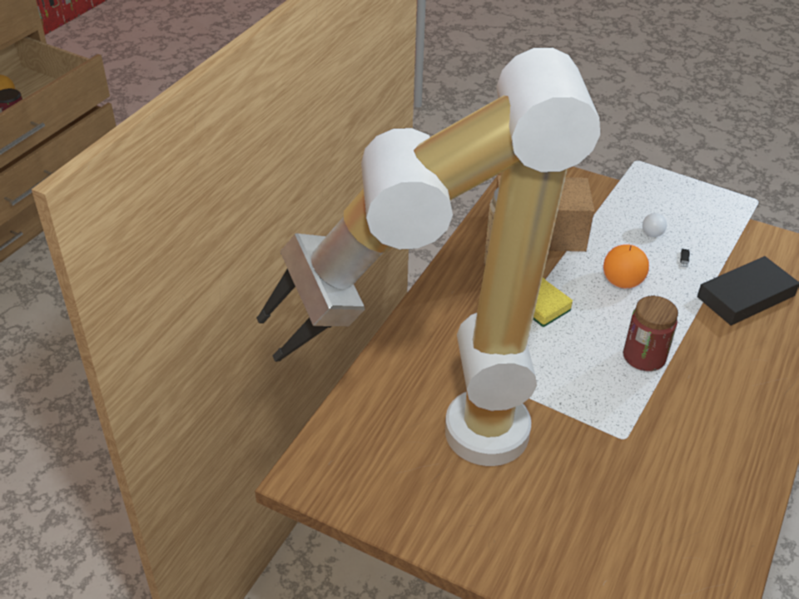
Give me the range from the camera to the jar at pixel (651, 333). Measure in m. Digits only. Answer: 1.44
Please estimate how far pixel (459, 410) lies from pixel (653, 255). Measure in m. Digits only. Answer: 0.53
What's the length of the vector from the plug at pixel (684, 257) to the ball at pixel (654, 225) (m)? Digits only. Answer: 0.08
distance from camera to the ball at pixel (654, 225) (m)? Digits only. Answer: 1.71
distance camera the box at pixel (747, 290)
Measure in m. Digits only. Answer: 1.59
depth from camera for the plug at pixel (684, 257)
Measure in m. Digits only. Answer: 1.69
